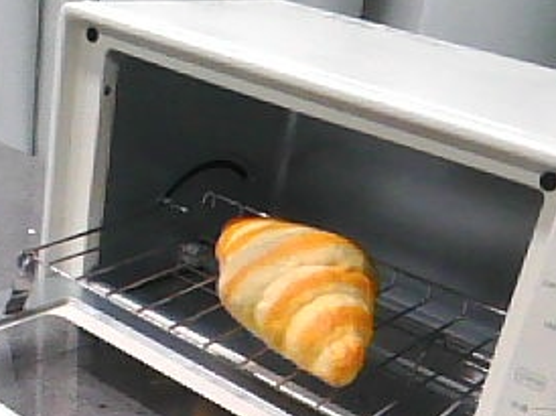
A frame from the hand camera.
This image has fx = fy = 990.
Planning a pinch grasp on the bread seen at column 295, row 283: how wide is it?
a) 6.6 cm
b) 1.7 cm
c) 3.4 cm
d) 0.9 cm
a)

